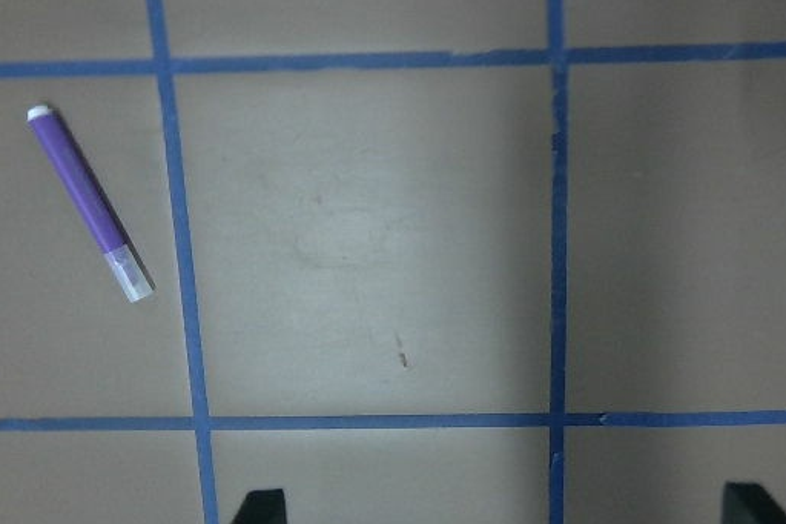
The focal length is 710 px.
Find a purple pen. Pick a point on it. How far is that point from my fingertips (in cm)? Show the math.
Where the fingertips would meet: pixel (499, 501), depth: about 16.0 cm
Purple pen: pixel (43, 119), depth: about 43.6 cm
Forward = object depth - fingertip depth = 43.6 - 16.0 = 27.6 cm
Right of the fingertips: about -25.9 cm
Down from the fingertips: about -13.5 cm
Total distance = sqrt(forward^2 + right^2 + down^2) = sqrt(27.6^2 + (-25.9)^2 + (-13.5)^2) = 40.2 cm
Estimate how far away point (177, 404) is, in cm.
48.5
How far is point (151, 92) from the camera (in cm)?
43.8
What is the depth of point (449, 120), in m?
0.439
